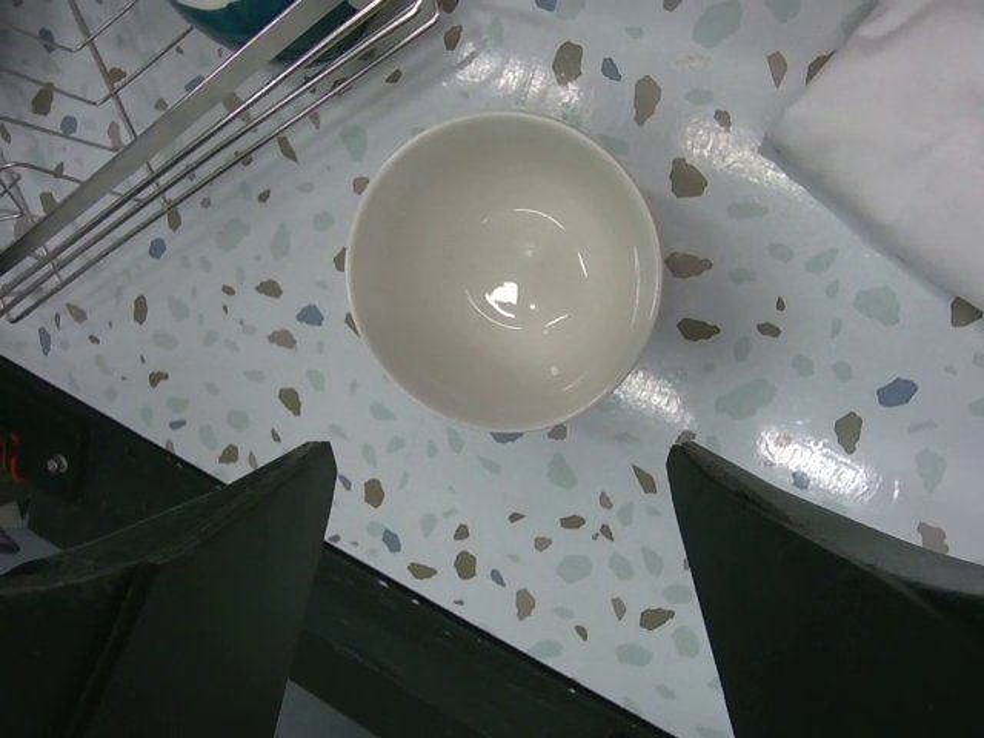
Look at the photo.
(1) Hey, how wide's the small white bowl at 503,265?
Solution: 11.4 centimetres
